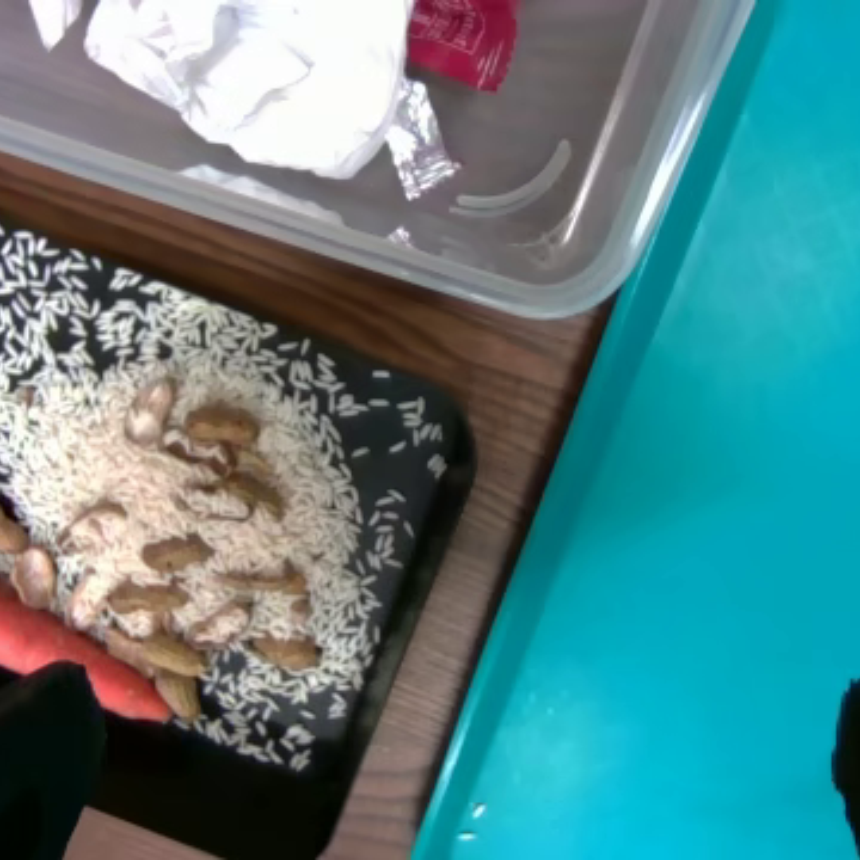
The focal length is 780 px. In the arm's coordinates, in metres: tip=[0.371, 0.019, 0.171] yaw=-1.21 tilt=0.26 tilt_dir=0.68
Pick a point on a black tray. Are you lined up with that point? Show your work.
Black tray: pixel (242, 808)
Going straight down, the gripper lands at: (512, 425)
Gap right in the image ≈ -0.099 m
Gap up in the image ≈ -0.149 m
Image right, in the arm's axes = (cos(yaw), sin(yaw)) = (cos(-1.21), sin(-1.21)) = (0.353, -0.936)
Image up, in the arm's axes = (-sin(yaw), cos(yaw)) = (0.936, 0.353)
Move = gap right × image right + gap up × image up = -0.099 × (0.353, -0.936) + (-0.149) × (0.936, 0.353) = (-0.174, 0.040) m
Goal = tip + move = (0.371, 0.019) + (-0.174, 0.040) = (0.197, 0.059) m
Length of the move = √((-0.174)² + 0.040²) = 0.179 m
Lined up (within 0.02 m)? 0.179 ≥ 0.02, so no
